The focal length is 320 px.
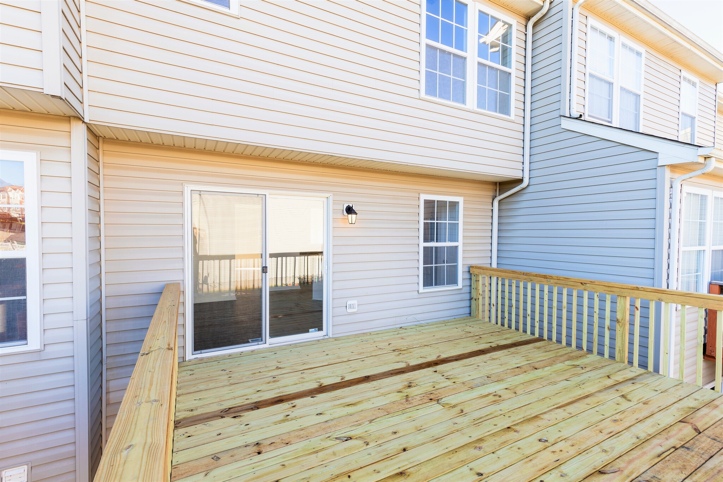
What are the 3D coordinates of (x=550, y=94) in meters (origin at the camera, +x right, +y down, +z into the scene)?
(2.94, -2.28, 5.00)

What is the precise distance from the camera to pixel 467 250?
5609mm

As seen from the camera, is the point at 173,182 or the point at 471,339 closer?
the point at 173,182

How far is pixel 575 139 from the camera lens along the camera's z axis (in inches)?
186

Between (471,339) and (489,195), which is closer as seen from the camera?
(471,339)

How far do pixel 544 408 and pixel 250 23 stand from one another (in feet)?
14.8

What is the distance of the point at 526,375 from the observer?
10.8 feet

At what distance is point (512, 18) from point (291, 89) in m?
3.98

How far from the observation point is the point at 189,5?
300cm

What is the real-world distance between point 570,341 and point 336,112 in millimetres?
4750

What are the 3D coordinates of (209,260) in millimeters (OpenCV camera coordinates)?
(-1731, 226, 3660)

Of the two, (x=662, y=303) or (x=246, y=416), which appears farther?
(x=662, y=303)

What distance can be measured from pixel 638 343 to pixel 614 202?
1872 millimetres

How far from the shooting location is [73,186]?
8.51 feet

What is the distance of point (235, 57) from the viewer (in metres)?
3.20

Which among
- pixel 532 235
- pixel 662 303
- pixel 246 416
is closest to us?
pixel 246 416

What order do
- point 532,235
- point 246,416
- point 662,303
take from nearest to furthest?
point 246,416
point 662,303
point 532,235

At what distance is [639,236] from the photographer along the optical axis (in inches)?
162

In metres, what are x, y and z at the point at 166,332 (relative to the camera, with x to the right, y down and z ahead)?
(-1.22, 0.58, 2.01)

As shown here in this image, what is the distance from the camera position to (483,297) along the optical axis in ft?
18.1

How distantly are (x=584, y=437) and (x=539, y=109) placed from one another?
15.5 ft

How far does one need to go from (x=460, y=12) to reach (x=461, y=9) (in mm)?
43

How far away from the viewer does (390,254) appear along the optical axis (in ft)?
15.9
